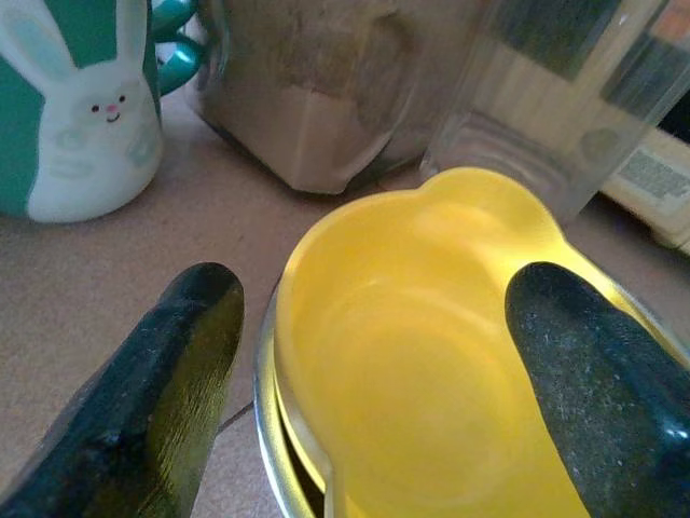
Prompt: please estimate depth for pixel (268, 145)
Answer in centimeters. Leave out the unit.
Response: 20.7

Prompt: Which of these is closer to the viewer: pixel (441, 178) or pixel (271, 155)?
Response: pixel (441, 178)

Prompt: i need the depth for pixel (66, 86)
Answer in centimeters. Leave out the unit.
Response: 13.0

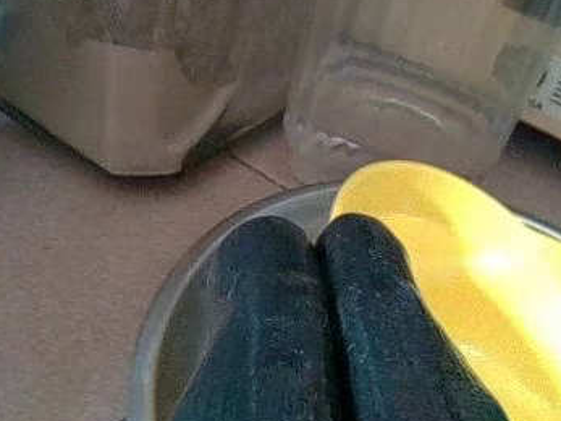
Prompt: please estimate depth for pixel (392, 198)
Answer in centimeters. Leave out the unit.
Response: 18.8

Prompt: Which of these is closer to the viewer: pixel (33, 138) or pixel (177, 80)?
Response: pixel (177, 80)

Prompt: i need the depth for pixel (238, 85)
Answer in centimeters. Leave out the unit.
Response: 23.5

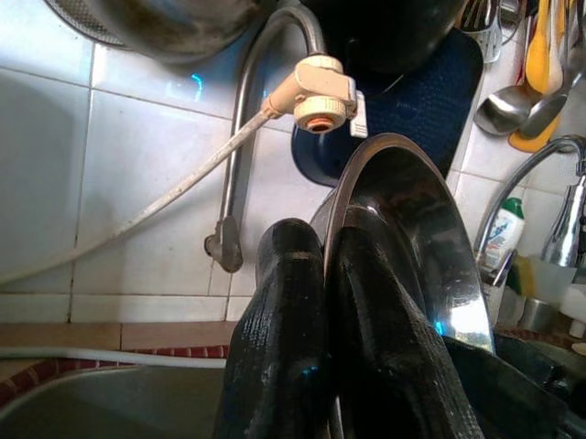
Prompt: please estimate depth for pixel (234, 178)
Answer in centimeters. Leave out the unit.
Response: 44.8

Prompt: Which of these is closer to the viewer: pixel (429, 330) or pixel (172, 408)?
Response: pixel (429, 330)

Prompt: i need the depth for pixel (250, 171)
Answer in centimeters. Leave out the unit.
Response: 48.4

